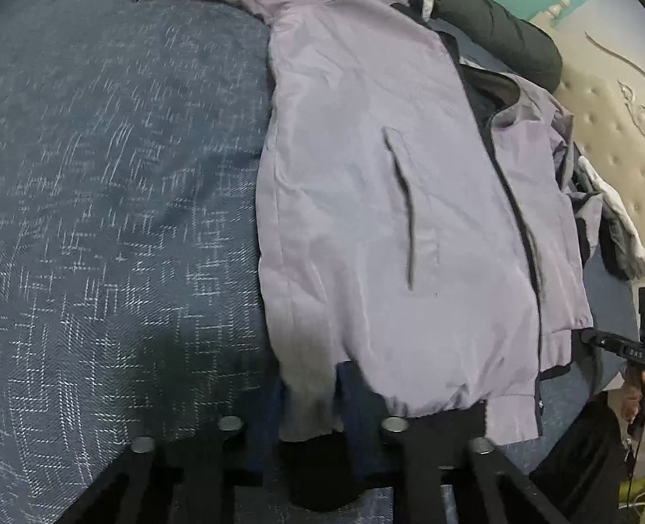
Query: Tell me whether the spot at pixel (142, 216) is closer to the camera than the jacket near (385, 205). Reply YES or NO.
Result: YES
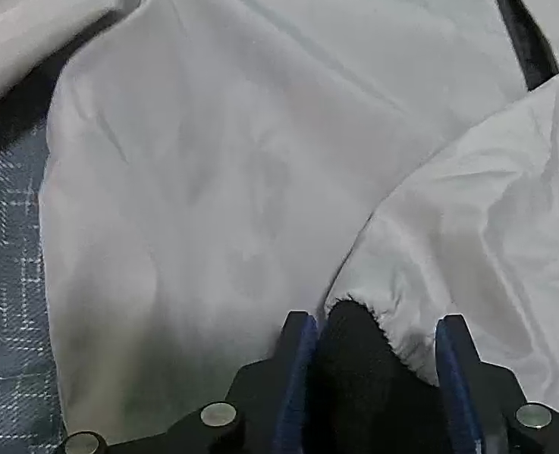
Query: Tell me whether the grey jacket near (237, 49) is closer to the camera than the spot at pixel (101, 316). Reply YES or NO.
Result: NO
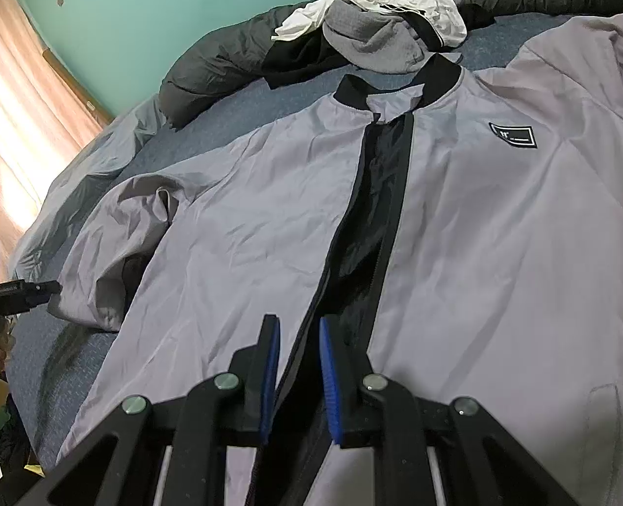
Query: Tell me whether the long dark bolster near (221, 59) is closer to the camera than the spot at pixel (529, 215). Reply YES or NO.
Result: NO
